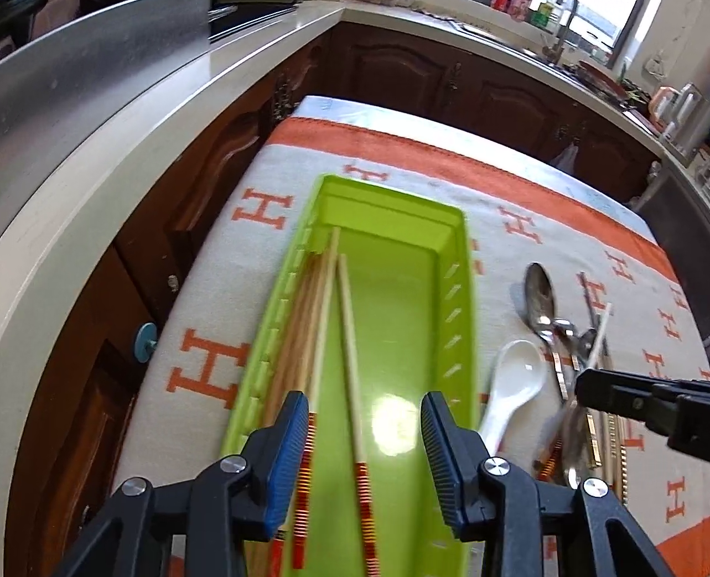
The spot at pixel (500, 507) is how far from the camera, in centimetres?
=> 5.9 cm, roughly.
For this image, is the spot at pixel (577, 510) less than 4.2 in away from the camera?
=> yes
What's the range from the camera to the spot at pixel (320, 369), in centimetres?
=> Estimated at 19.9 cm.
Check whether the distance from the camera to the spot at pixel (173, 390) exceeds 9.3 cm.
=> yes
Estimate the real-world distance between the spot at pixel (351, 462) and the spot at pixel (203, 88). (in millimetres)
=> roughly 289 mm
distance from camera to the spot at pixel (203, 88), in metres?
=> 0.219 m, roughly.
